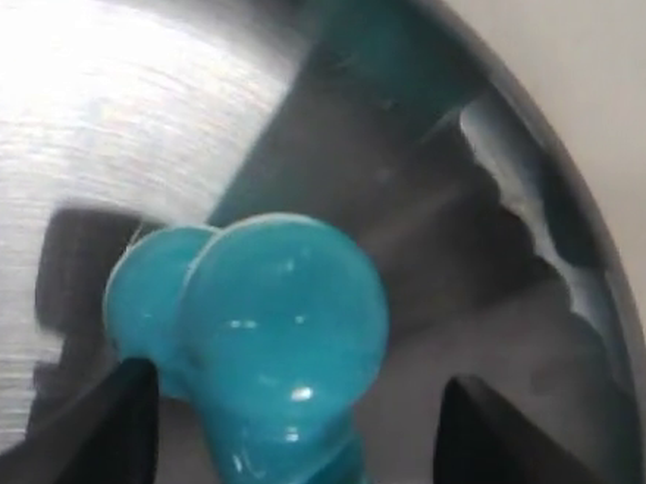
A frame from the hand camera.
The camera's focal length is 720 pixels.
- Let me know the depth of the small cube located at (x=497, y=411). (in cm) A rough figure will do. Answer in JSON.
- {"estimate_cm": null}
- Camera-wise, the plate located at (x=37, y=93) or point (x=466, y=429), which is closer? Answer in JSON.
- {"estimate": "point (x=466, y=429)"}
